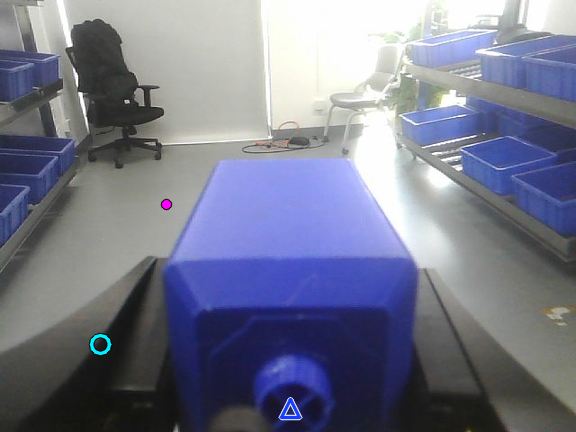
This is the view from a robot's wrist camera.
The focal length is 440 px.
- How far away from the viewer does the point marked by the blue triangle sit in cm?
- 6.7 centimetres
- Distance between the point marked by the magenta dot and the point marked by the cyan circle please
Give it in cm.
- 280.9 centimetres
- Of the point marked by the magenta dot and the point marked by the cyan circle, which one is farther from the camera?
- The point marked by the magenta dot
